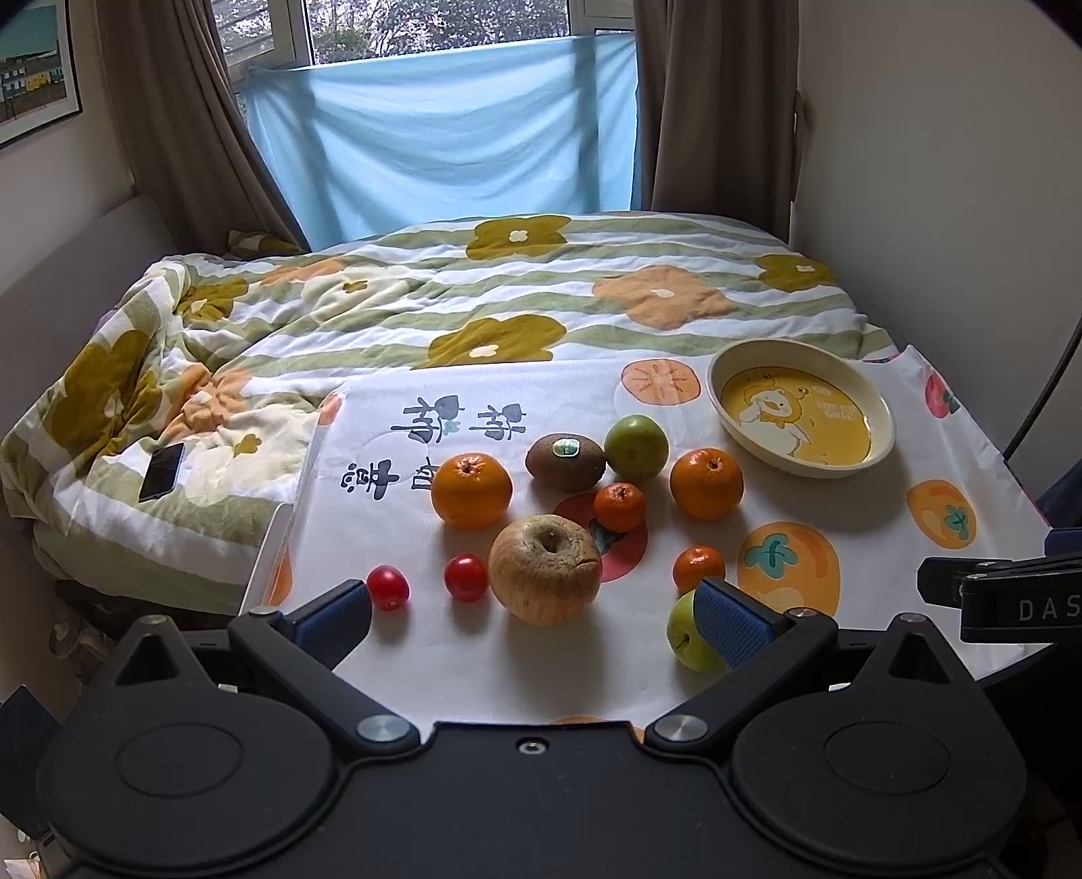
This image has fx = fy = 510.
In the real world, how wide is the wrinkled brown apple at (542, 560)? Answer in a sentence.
The span of the wrinkled brown apple at (542, 560) from edge to edge is 6.9 cm.

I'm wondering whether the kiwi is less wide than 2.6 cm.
No.

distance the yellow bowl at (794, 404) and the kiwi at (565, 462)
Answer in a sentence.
A straight line from the yellow bowl at (794, 404) to the kiwi at (565, 462) would be 26.1 cm long.

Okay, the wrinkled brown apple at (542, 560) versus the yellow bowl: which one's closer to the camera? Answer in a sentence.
Of the wrinkled brown apple at (542, 560) and the yellow bowl, the one in front from the camera's view is the wrinkled brown apple.

